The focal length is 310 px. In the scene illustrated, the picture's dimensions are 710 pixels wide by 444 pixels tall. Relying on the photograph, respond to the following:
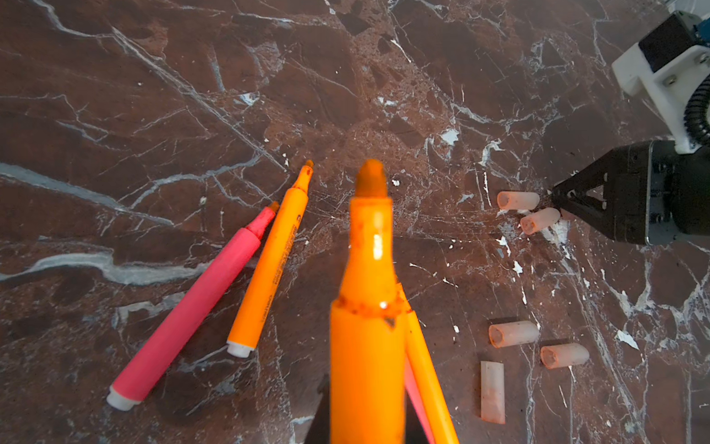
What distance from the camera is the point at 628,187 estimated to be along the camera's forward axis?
0.687 ft

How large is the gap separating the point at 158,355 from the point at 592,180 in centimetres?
32.8

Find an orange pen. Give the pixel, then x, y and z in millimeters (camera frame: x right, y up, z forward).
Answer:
(270,263), at (-50, -24, 185)

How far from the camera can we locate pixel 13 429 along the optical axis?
0.143 meters

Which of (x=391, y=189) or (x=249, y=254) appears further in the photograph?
(x=391, y=189)

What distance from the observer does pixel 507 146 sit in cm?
30.2

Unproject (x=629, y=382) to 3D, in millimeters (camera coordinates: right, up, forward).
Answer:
(244, -133, 260)

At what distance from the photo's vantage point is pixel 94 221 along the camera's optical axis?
0.581ft

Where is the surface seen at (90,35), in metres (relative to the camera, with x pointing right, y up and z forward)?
(-0.169, 0.112, 0.208)

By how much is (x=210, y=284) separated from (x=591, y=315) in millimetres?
313

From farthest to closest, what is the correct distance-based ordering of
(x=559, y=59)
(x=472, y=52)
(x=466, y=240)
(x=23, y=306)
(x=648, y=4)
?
(x=648, y=4), (x=559, y=59), (x=472, y=52), (x=466, y=240), (x=23, y=306)

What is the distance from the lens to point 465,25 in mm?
339

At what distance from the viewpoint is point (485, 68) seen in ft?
1.075

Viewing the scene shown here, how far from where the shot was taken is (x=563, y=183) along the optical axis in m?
0.285

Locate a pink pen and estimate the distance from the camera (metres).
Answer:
(196, 306), 0.169 metres

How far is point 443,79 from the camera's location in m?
0.302

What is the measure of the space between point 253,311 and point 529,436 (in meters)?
0.213

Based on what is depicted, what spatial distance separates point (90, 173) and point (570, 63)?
19.80 inches

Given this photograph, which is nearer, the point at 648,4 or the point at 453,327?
the point at 453,327
